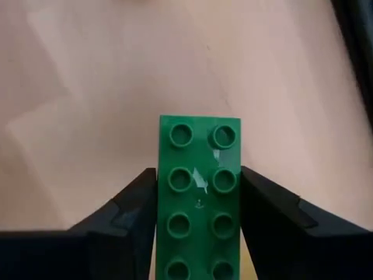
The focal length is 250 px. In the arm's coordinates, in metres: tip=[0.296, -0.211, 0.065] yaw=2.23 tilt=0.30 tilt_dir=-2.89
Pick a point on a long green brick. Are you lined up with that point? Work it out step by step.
Long green brick: pixel (198, 194)
Spot straight below the gripper: (193, 183)
Error right in the picture ≈ -0.001 m
Error up in the picture ≈ 0.000 m
Picture right, in the arm's axes = (cos(yaw), sin(yaw)) = (cos(2.23), sin(2.23)) = (-0.612, 0.790)
Picture up, in the arm's axes = (-sin(yaw), cos(yaw)) = (-0.790, -0.612)
Move = error right * picture right + error up * picture up = -0.001 * (-0.612, 0.790) + 0.000 * (-0.790, -0.612) = (0.001, -0.001) m
Target = tip + move = (0.296, -0.211) + (0.001, -0.001) = (0.297, -0.212) m
Length of the move = sqrt(0.001^2 + (-0.001)^2) = 0.001 m
Lined up (within 0.02 m)? 0.001 < 0.02, so yes
